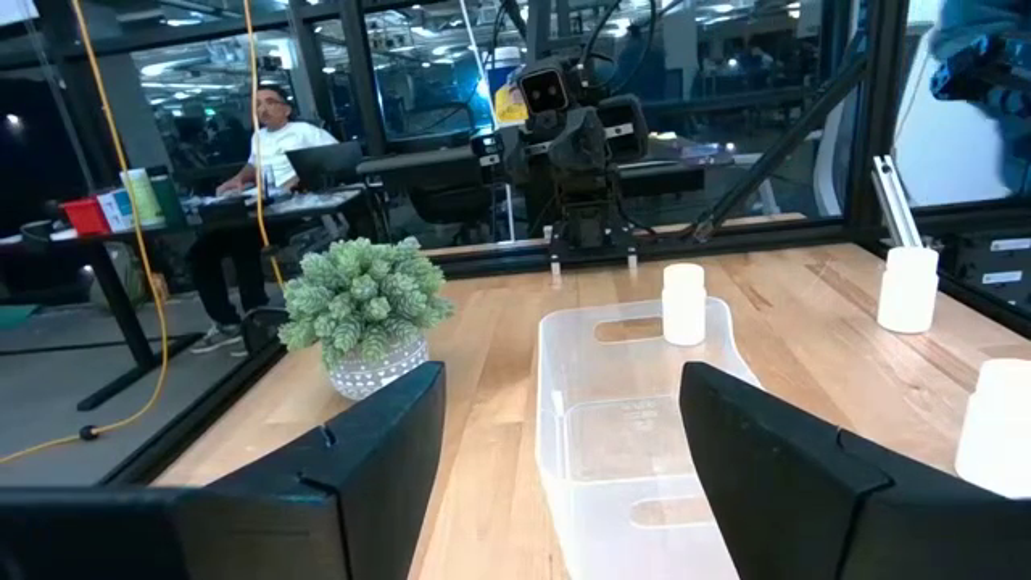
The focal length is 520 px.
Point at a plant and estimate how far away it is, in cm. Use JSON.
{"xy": [363, 300], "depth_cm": 43.1}
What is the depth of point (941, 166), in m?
0.743
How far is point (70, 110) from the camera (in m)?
3.308
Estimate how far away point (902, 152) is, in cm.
72.6
